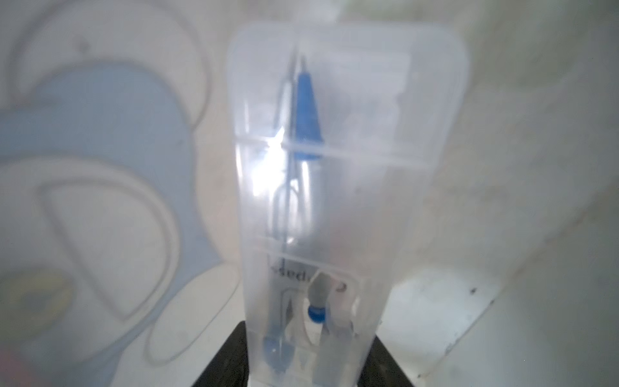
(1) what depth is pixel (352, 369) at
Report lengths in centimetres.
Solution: 8 cm from the camera.
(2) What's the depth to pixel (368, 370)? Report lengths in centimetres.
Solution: 7 cm.
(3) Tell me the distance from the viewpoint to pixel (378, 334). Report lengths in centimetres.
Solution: Pixel (378, 334) sits about 14 cm away.
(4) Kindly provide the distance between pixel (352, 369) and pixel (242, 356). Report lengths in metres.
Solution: Around 0.04 m.
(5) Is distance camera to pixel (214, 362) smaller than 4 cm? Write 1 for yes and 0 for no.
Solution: 0
